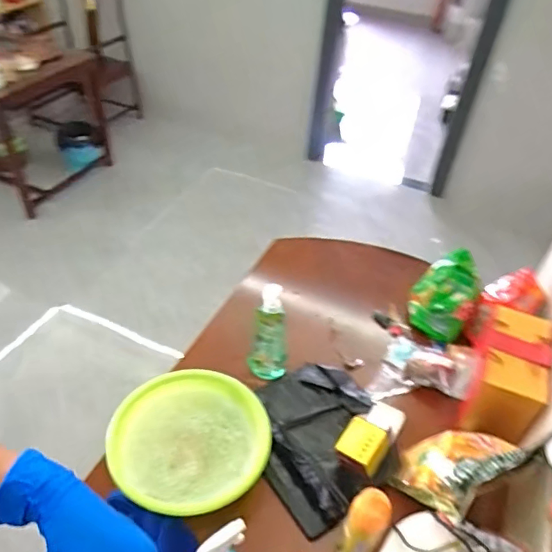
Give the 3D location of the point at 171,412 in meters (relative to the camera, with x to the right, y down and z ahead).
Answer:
(-0.233, 0.306, 1.112)

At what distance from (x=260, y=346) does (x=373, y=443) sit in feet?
1.149

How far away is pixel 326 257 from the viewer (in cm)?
172.3

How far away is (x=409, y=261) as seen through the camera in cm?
170.2

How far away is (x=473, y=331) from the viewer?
1.350 m

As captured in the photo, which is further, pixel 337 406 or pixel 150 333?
pixel 150 333

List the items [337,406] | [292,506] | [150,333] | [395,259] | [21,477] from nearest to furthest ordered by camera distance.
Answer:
[21,477] < [292,506] < [337,406] < [395,259] < [150,333]

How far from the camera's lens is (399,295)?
171.3cm

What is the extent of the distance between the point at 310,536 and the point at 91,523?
30.09 inches

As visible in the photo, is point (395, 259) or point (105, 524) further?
point (395, 259)

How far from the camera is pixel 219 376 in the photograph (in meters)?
1.163

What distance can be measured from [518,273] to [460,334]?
228mm

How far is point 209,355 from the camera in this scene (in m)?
1.315

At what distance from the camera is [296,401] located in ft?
4.078

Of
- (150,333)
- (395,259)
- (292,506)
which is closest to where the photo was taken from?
(292,506)

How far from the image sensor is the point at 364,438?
107.1cm

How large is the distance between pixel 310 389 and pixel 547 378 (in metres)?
0.528

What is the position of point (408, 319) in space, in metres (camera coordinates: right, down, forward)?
(0.373, 0.126, 1.429)

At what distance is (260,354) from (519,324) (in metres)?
0.623

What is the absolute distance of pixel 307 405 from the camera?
1237mm

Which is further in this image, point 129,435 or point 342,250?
point 342,250

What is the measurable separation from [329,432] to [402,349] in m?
0.339

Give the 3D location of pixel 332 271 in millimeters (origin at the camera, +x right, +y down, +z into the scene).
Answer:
(195, -14, 1741)
